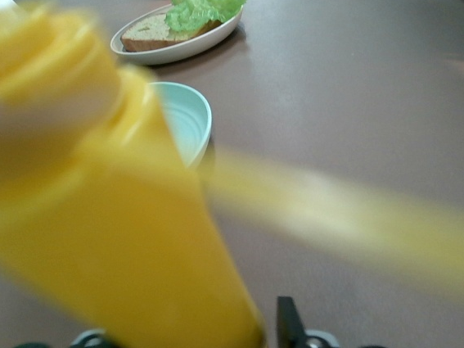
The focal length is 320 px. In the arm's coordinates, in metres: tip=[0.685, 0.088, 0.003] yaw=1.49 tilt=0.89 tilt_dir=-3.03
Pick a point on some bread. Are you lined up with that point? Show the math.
Bread: at (149, 34)
Spot straight below the gripper: (215, 310)
Gap right in the picture ≈ -0.105 m
Gap up in the picture ≈ 0.400 m
Picture right, in the arm's axes = (cos(yaw), sin(yaw)) = (cos(1.49), sin(1.49)) = (0.081, 0.997)
Picture up, in the arm's axes = (-sin(yaw), cos(yaw)) = (-0.997, 0.081)
Move = gap right · picture right + gap up · picture up = -0.105 · (0.081, 0.997) + 0.400 · (-0.997, 0.081) = (-0.407, -0.072) m
New position = tip + move = (0.685, 0.088) + (-0.407, -0.072) = (0.278, 0.016) m
Distance to move = √((-0.407)² + (-0.072)²) = 0.413 m
Lined up (within 0.02 m)? 0.413 ≥ 0.02, so no
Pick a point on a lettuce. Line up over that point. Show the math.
Lettuce: at (191, 13)
Spot straight below the gripper: (215, 310)
Gap right in the picture ≈ -0.038 m
Gap up in the picture ≈ 0.394 m
Picture right, in the arm's axes = (cos(yaw), sin(yaw)) = (cos(1.49), sin(1.49)) = (0.081, 0.997)
Picture up, in the arm's axes = (-sin(yaw), cos(yaw)) = (-0.997, 0.081)
Move = gap right · picture right + gap up · picture up = -0.038 · (0.081, 0.997) + 0.394 · (-0.997, 0.081) = (-0.396, -0.006) m
New position = tip + move = (0.685, 0.088) + (-0.396, -0.006) = (0.289, 0.082) m
Distance to move = √((-0.396)² + (-0.006)²) = 0.396 m
Lined up to begin with (within 0.02 m)? 0.396 ≥ 0.02, so no
